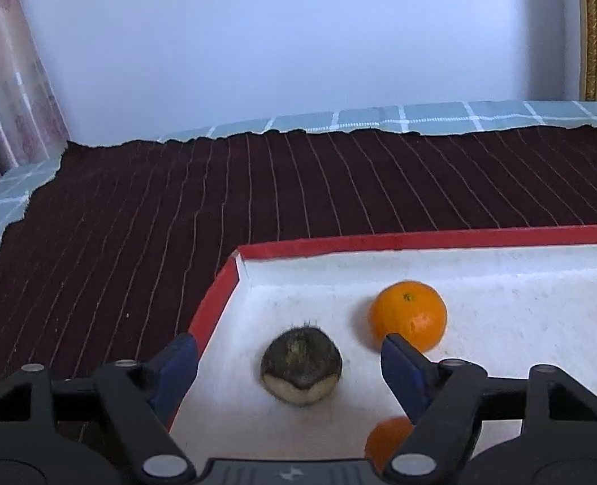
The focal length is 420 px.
distance between pixel (561, 480) and the red-rimmed white tray at (452, 238) = 21.1 cm
the red-rimmed white tray at (452, 238) depth from viewpoint = 24.9 cm
camera depth of the small orange at (408, 315) = 20.8 cm
the dark cloth at (182, 214) farther than pixel (285, 265) by = 12.4 cm
pixel (369, 52) depth from viewpoint = 72.9 cm
camera-to-pixel (411, 221) distance = 32.3 cm
